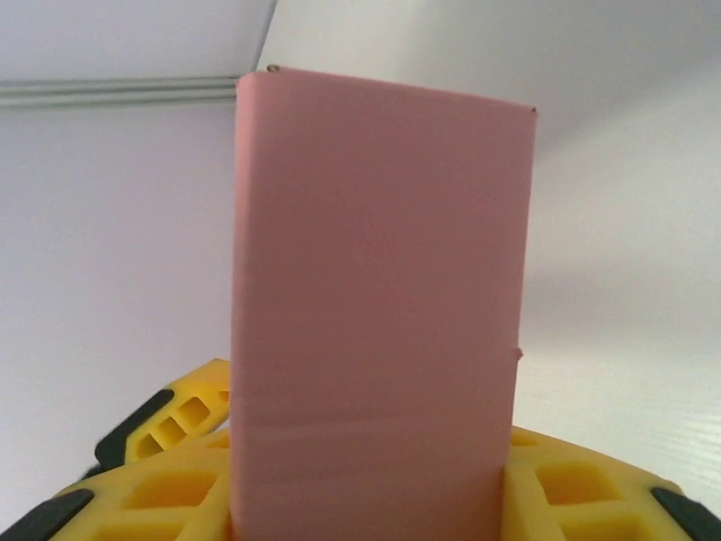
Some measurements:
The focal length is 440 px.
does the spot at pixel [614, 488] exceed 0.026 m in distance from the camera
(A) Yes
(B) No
A
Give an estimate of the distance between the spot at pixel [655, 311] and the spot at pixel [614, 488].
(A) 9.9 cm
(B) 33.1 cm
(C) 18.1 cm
C
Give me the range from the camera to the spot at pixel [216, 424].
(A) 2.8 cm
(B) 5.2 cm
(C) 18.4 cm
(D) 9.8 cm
C
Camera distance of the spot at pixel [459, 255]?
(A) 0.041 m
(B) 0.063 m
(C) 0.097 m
B
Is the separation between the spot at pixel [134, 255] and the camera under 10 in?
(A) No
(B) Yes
A
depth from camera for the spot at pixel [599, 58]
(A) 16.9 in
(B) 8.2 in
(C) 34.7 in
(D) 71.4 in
B
